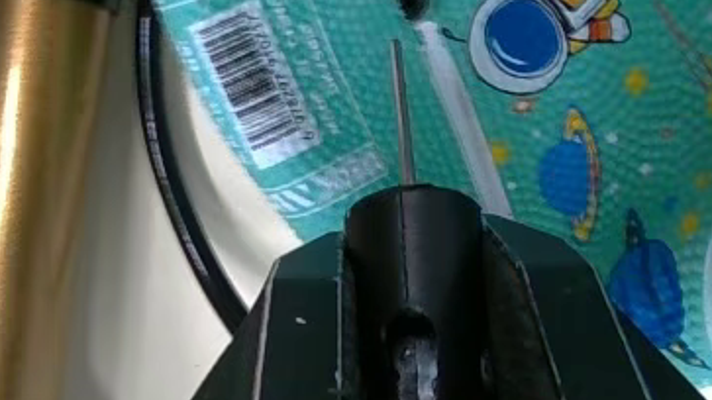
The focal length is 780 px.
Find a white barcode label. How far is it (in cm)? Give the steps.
Position in the image: (238, 42)
Opposite edges: (222, 11), (288, 158)
Apparent size = sqrt((288 - 222)**2 + (158 - 11)**2) = 161 px
Real size ~ 2.8 cm
Distance from the camera = focal length * real size / apparent size = 780 * 2.8 / 161 = 13.6 cm
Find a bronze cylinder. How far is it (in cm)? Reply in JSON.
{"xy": [42, 40], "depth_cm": 16.5}
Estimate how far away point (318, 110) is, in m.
0.140
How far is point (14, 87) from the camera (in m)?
0.166
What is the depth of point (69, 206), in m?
0.175
